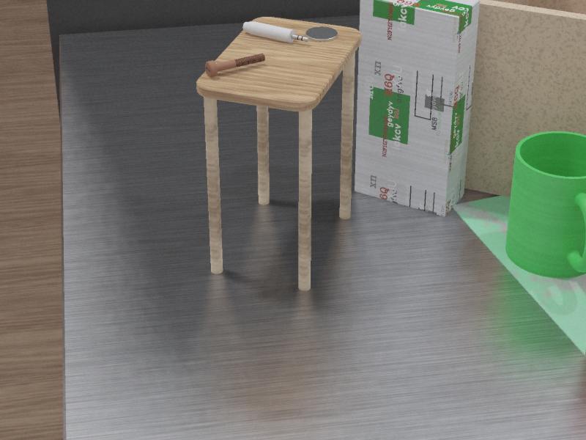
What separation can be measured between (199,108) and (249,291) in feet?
1.027

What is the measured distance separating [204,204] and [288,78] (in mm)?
205

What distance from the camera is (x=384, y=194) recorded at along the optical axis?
1.071m

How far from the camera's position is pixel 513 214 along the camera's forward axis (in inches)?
38.39

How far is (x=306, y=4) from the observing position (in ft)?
4.629

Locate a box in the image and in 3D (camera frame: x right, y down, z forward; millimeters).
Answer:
(414, 100), at (98, -96, 1011)

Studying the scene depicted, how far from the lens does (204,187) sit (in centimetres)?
109.3

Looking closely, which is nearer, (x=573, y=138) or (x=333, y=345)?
(x=333, y=345)

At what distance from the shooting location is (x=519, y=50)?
3.299 ft

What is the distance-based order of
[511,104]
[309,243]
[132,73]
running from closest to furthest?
1. [309,243]
2. [511,104]
3. [132,73]

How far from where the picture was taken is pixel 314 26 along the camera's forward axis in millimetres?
978

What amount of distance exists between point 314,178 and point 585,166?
240 mm

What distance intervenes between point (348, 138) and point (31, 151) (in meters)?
2.147

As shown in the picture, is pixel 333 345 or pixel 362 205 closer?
pixel 333 345

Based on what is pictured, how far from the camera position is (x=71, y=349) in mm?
899

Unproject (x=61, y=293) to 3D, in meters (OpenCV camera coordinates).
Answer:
(-0.468, 0.149, 2.539)

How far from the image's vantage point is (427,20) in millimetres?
971

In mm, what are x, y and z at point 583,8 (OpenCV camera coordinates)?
(284, -207, 1229)

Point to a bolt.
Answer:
(231, 64)
